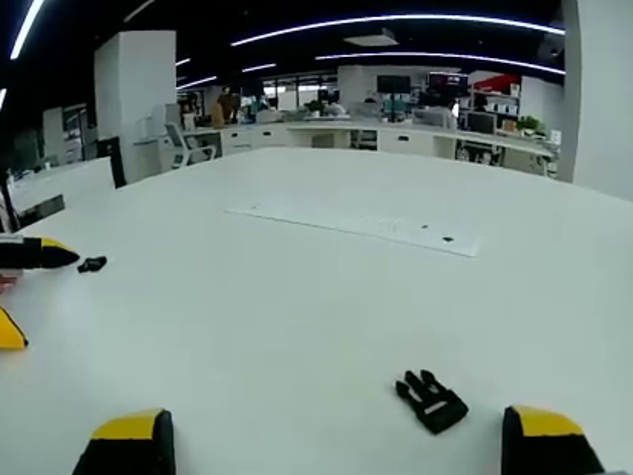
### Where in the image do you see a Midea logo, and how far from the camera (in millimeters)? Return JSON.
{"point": null, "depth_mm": null}

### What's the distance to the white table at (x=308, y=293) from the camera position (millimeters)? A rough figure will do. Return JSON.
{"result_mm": 198}

